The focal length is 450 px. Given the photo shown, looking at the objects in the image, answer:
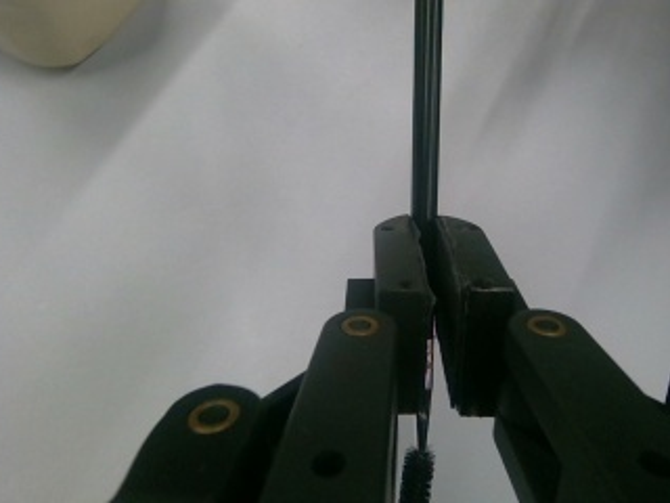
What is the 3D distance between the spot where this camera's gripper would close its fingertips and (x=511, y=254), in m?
0.116

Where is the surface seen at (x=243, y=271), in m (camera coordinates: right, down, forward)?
(-0.036, 0.008, 0.188)

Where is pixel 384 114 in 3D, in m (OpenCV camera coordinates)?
(0.024, -0.065, 0.214)

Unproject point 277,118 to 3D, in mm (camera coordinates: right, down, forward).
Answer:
(-25, -59, 205)

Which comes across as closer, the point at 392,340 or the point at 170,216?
the point at 392,340

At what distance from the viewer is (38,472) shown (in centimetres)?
16.2

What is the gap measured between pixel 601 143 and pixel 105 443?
0.264 m

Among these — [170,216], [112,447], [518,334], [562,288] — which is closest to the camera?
[518,334]

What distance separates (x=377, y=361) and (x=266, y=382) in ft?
0.409

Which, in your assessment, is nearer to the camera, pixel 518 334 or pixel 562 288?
pixel 518 334

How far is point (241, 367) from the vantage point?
17.9cm

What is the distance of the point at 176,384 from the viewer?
17.5 cm

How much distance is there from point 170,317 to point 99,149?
0.242ft

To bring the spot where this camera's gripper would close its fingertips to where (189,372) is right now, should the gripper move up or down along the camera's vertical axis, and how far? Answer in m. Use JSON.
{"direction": "down", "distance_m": 0.039}

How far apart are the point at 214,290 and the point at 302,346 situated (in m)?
0.041

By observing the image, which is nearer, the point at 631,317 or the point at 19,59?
the point at 19,59

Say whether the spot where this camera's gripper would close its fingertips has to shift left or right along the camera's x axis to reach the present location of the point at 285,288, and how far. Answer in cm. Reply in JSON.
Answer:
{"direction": "left", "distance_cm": 4.1}

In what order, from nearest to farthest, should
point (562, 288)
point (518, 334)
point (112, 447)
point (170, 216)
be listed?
1. point (518, 334)
2. point (112, 447)
3. point (170, 216)
4. point (562, 288)

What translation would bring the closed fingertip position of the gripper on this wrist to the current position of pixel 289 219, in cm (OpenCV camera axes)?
(-4.0, -2.0, 8.4)

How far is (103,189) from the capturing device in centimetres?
18.7

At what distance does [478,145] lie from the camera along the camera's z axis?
21.8 cm

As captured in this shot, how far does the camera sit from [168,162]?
0.193 m

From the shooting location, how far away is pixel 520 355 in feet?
0.216

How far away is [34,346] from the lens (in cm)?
17.1

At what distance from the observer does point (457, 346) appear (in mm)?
79

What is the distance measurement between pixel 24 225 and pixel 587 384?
195 mm
